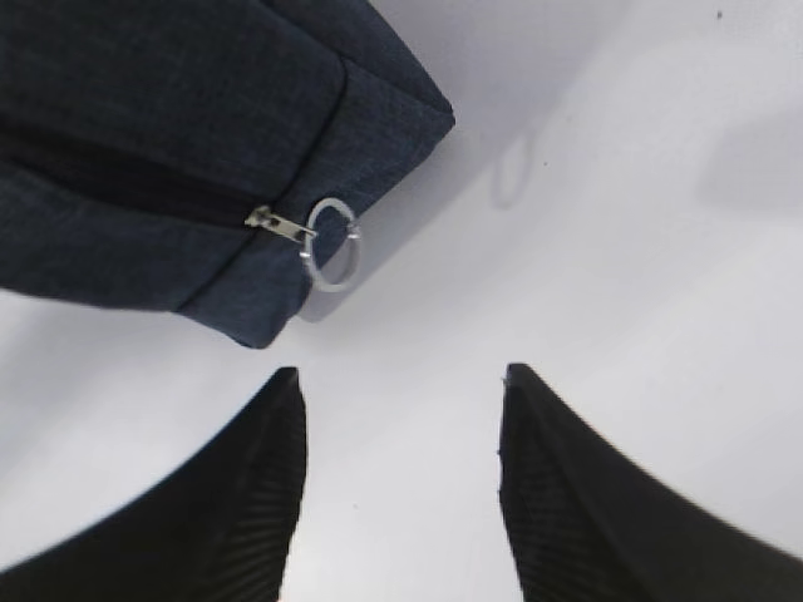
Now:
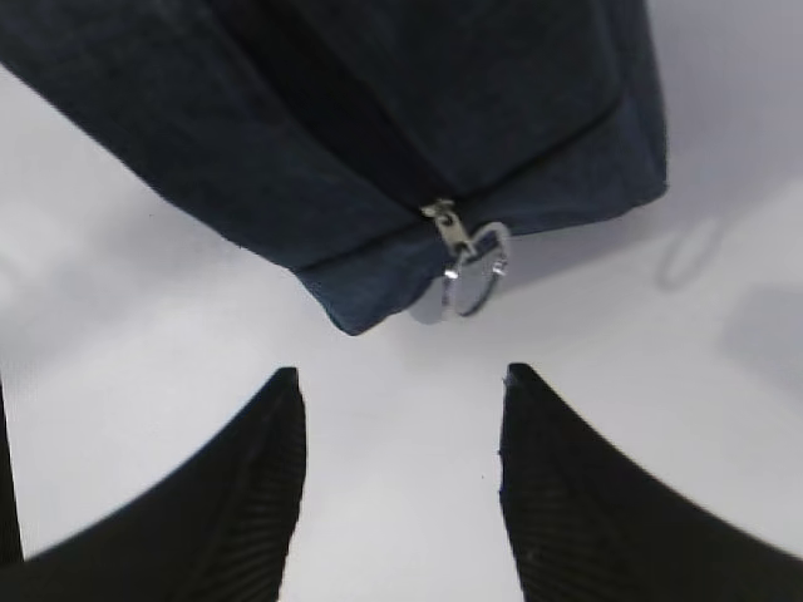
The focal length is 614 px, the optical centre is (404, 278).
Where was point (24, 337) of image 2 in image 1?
out of view
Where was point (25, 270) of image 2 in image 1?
out of view
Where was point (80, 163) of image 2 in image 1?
out of view
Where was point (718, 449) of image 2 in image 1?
hidden
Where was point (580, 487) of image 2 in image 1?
on the gripper
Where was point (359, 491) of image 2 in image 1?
hidden
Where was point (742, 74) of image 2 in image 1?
[472, 78]
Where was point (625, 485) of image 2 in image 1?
on the gripper
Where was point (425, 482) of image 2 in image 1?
[326, 520]
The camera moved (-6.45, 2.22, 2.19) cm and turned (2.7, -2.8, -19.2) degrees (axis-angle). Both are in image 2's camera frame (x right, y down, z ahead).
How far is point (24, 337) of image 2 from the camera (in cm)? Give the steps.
Match in image 1: out of view, so can't triangulate
Depth by eye ≈ 33.5 cm
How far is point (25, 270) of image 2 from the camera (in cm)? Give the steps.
Match in image 1: out of view, so can't triangulate
Depth by eye ≈ 34.6 cm
